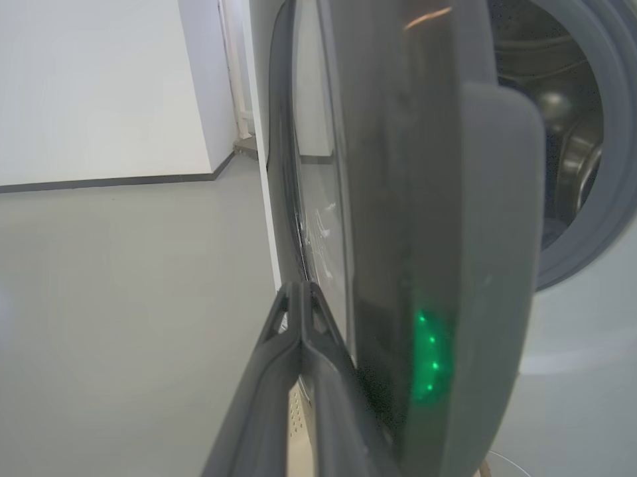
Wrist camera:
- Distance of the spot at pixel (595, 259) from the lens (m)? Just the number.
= 0.27
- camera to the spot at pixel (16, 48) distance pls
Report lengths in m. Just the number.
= 1.26
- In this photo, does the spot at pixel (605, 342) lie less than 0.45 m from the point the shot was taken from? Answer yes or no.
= yes
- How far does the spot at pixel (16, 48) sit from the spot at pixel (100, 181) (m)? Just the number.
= 0.68
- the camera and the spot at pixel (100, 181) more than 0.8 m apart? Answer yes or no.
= yes
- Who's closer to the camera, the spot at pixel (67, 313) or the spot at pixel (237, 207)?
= spot at pixel (67, 313)
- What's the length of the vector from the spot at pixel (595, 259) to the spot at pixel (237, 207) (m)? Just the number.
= 1.24
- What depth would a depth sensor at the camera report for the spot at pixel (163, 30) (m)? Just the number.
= 1.35
